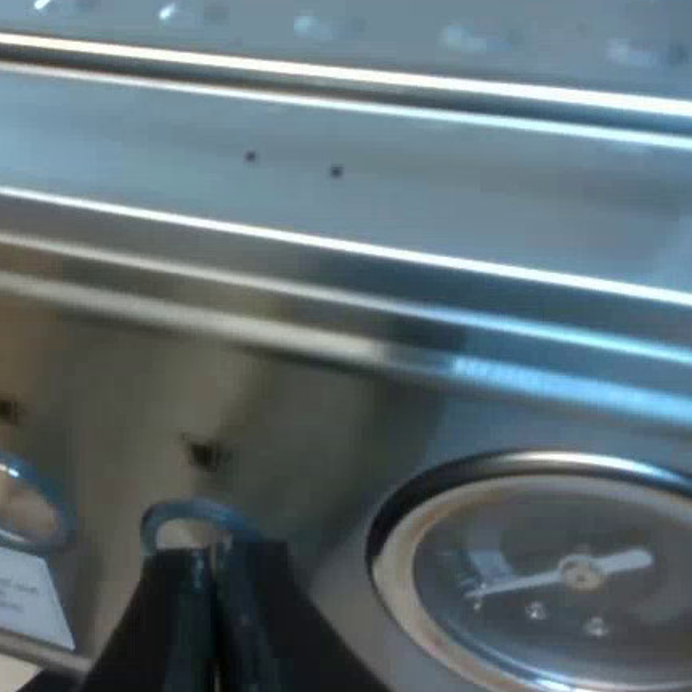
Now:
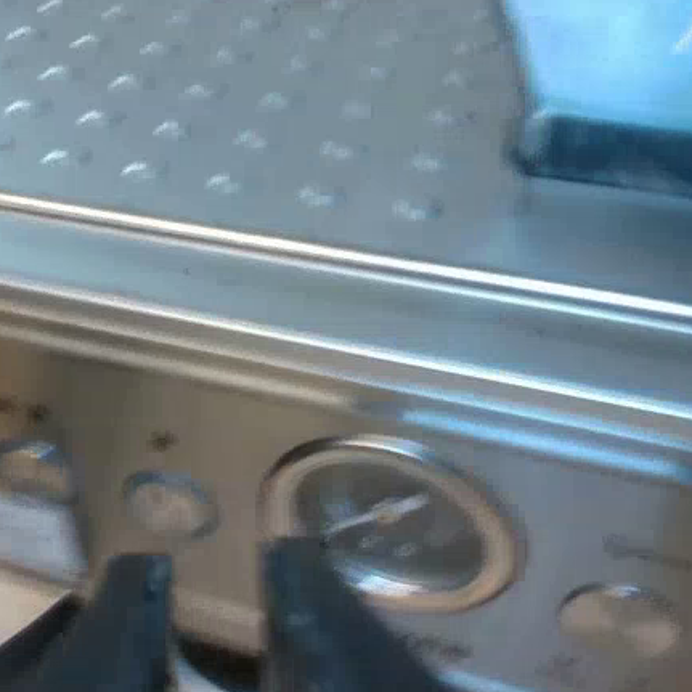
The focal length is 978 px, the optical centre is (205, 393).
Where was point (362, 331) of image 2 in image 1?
[577, 252]
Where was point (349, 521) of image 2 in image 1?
[517, 580]
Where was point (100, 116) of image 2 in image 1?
out of view
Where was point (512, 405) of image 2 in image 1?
out of view
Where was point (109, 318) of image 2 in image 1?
[119, 241]
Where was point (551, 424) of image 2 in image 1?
out of view
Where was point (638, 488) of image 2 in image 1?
out of view
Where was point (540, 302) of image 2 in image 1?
out of view
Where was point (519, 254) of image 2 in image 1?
out of view
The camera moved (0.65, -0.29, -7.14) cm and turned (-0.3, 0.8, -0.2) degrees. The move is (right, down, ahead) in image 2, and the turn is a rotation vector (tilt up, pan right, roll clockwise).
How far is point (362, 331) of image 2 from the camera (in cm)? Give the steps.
In image 1: (577, 252)
Lens distortion: small
Without the rotation = (577, 252) rotated by (0.3, -0.8, 0.2) degrees = (562, 249)
Parallax in x = 562 − 362 = 200 px
Pixels from centre = 562 − 205 = 357 px
Depth = (focal length × move right − pixels from centre × move ahead) ÷ parallax = (978 × 0.65 − 357 × (-7.14)) ÷ 200 = (635.7 − (-2548.98)) ÷ 200 = 3184.68 ÷ 200 = 15.9 cm
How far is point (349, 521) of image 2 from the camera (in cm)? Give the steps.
In image 1: (517, 580)
Lens distortion: small
Without the rotation = (517, 580) rotated by (0.3, -0.8, 0.2) degrees = (501, 575)
Parallax in x = 501 − 349 = 152 px
Pixels from centre = 501 − 205 = 296 px
Depth = (focal length × move right − pixels from centre × move ahead) ÷ parallax = (978 × 0.65 − 296 × (-7.14)) ÷ 152 = (635.7 − (-2113.44)) ÷ 152 = 2749.14 ÷ 152 = 18.1 cm
